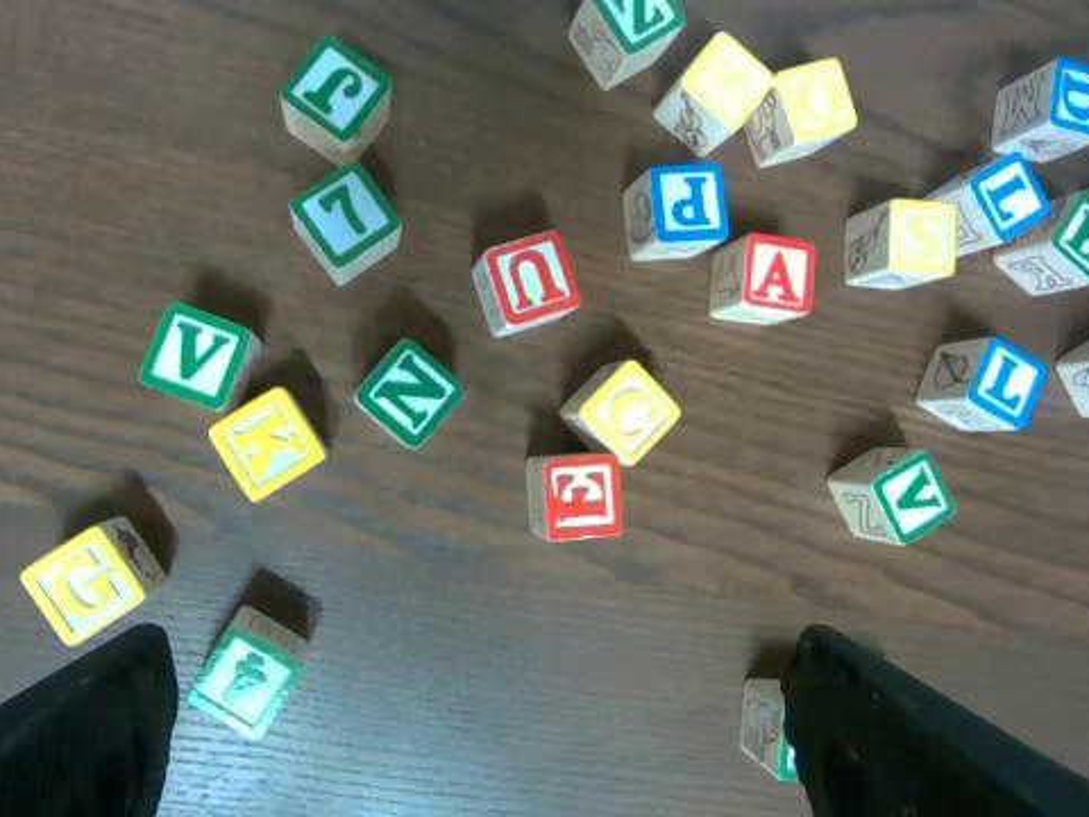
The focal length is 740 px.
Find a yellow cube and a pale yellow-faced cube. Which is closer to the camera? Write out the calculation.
Yellow cube: at (266, 441), depth ≈ 25.5 cm
Pale yellow-faced cube: at (708, 103), depth ≈ 28.6 cm
Comparison: 25.5 < 28.6
Answer: yellow cube
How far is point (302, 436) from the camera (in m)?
0.26
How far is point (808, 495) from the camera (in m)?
0.32
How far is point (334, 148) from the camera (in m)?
0.27
